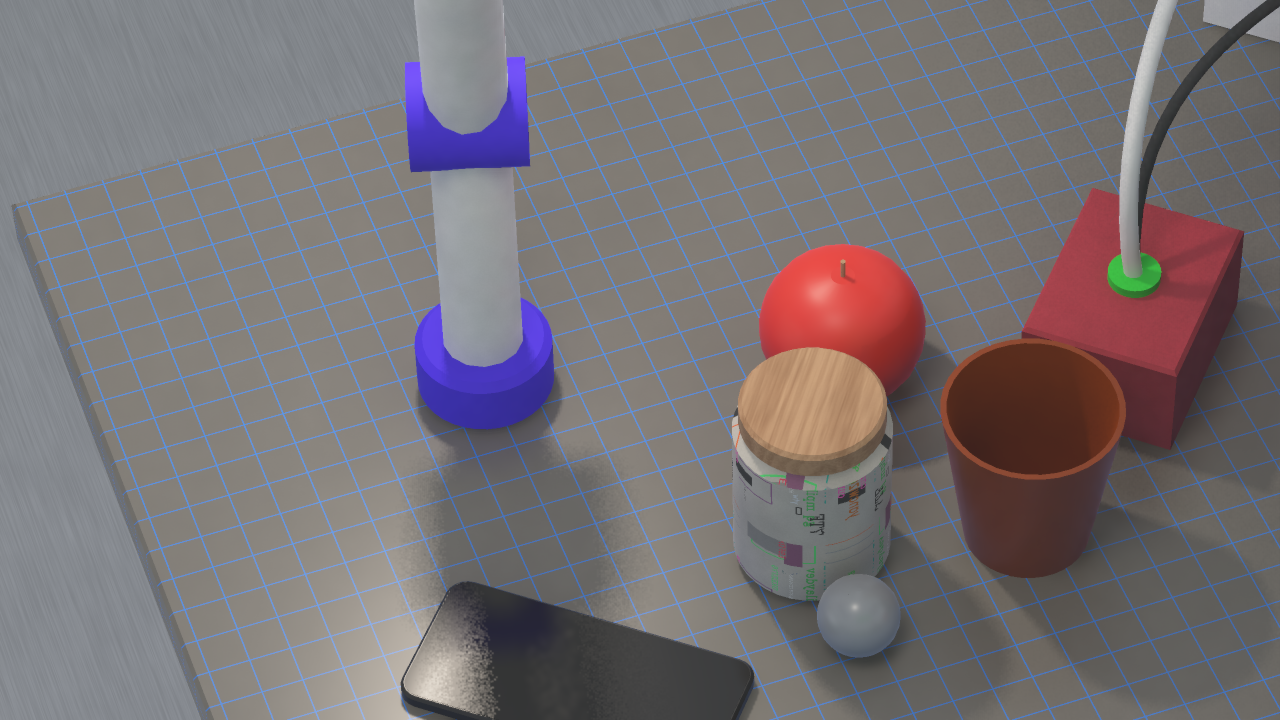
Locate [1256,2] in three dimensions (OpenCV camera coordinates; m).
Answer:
(0.324, -0.188, 2.701)

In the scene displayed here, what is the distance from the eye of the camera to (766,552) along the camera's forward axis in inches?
96.65

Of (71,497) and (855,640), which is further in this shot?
(71,497)

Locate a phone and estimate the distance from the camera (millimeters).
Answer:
(562, 666), 2446 millimeters

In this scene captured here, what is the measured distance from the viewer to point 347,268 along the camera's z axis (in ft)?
8.620

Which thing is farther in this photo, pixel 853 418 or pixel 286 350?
pixel 286 350

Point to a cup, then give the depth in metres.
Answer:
(1030, 451), 2.508 metres

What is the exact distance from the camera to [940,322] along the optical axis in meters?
2.594

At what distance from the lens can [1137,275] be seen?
8.282 feet

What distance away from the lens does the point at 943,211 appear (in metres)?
2.644

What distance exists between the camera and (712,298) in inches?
102.69

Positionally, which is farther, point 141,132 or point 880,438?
point 141,132

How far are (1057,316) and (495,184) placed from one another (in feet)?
0.952

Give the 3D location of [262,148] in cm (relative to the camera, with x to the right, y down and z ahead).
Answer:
(-19.7, -11.1, 268.4)

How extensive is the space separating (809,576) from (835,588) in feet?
0.076

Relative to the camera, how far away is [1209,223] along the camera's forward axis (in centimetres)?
255.4

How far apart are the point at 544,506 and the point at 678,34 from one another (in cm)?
33.0

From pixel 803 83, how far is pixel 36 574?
1.035m

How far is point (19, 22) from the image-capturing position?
3914 millimetres
